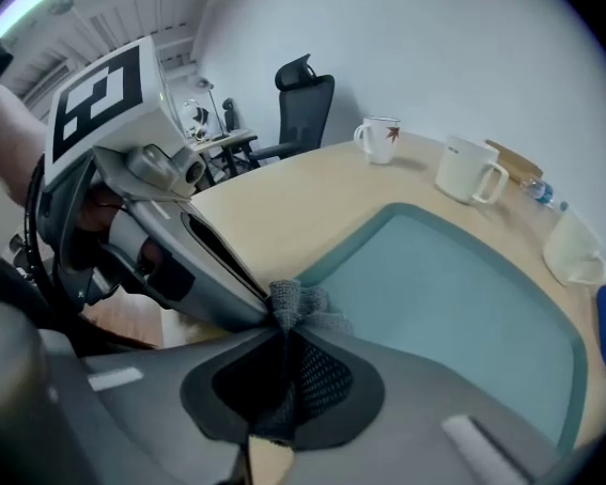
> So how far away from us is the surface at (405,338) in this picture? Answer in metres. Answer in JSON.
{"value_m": 0.096}
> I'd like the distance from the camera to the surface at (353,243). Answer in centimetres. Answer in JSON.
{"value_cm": 15.5}
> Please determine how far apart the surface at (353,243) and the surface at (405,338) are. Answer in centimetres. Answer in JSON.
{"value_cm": 9.4}
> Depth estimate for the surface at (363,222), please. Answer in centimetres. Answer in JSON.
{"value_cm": 18.9}
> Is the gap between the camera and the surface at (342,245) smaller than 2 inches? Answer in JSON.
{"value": false}
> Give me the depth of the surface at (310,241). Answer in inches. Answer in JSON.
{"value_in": 6.8}
